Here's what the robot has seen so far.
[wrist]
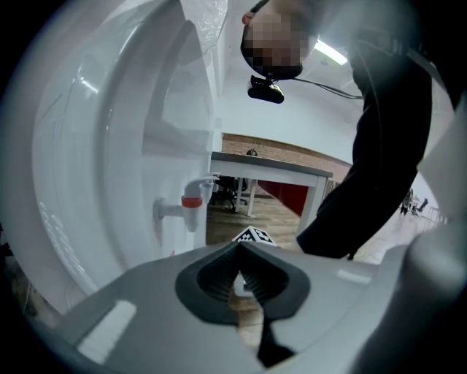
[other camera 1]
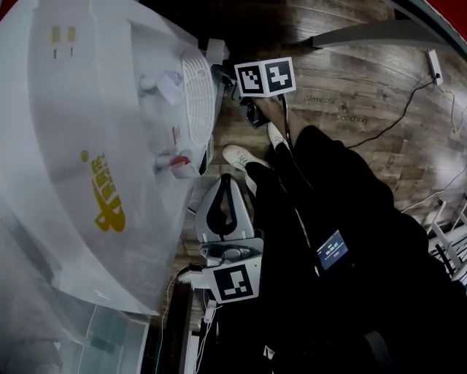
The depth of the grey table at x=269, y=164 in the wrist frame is 0.3 metres.
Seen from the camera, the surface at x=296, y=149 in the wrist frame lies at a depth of 2.3 metres.
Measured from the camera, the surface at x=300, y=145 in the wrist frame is 2.2 metres away.
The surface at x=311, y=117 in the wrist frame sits 2.0 metres from the camera.
